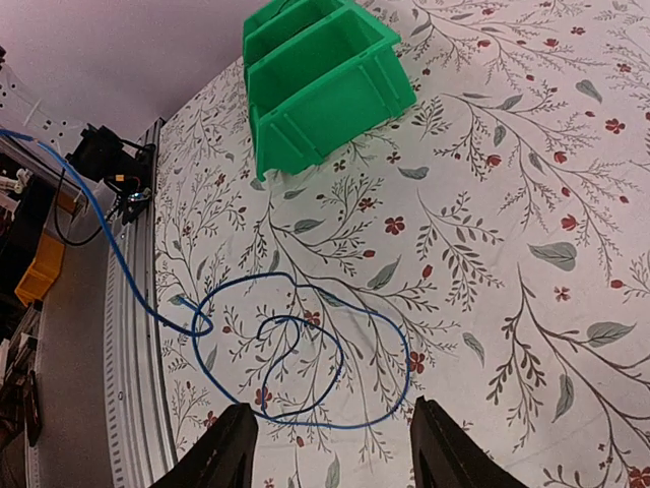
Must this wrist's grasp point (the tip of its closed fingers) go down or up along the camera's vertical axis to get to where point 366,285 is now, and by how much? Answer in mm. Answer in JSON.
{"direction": "up", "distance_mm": 21}

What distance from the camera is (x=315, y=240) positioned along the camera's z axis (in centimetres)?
29.4

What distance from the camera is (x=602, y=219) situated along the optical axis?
177mm

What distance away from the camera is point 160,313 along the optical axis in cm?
36.5

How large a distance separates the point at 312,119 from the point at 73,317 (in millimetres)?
556

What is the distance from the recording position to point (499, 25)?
30.3 cm

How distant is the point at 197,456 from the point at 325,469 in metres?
0.172

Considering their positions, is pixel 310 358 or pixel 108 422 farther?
pixel 108 422

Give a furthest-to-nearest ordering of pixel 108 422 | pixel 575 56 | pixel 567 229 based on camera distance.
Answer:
1. pixel 108 422
2. pixel 575 56
3. pixel 567 229

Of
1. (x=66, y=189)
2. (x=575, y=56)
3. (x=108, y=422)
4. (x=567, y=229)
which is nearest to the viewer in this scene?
(x=567, y=229)

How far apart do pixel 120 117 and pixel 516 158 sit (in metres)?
0.797

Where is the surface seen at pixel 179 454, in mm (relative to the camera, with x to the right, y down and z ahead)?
(-137, 199, 261)

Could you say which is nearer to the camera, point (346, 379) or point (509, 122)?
point (346, 379)

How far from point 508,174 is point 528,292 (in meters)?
0.092

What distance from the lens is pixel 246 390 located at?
0.853ft

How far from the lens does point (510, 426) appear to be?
158 mm

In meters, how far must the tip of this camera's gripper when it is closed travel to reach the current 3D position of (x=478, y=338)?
0.135

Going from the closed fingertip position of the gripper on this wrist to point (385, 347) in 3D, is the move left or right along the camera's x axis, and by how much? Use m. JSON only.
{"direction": "right", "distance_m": 0.038}

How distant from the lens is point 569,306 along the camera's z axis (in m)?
0.170

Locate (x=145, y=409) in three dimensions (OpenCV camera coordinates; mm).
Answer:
(-195, 180, 309)

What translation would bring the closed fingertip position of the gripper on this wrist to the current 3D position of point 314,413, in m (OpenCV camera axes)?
(-0.010, 0.068, 0.129)

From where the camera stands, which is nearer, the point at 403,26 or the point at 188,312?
the point at 188,312

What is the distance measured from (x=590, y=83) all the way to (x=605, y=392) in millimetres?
246

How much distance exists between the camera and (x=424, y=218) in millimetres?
250

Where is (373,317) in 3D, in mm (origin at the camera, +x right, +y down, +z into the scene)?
(33, 53, 236)

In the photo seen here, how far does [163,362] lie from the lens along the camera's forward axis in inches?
12.87

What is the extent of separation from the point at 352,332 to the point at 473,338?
8.4cm
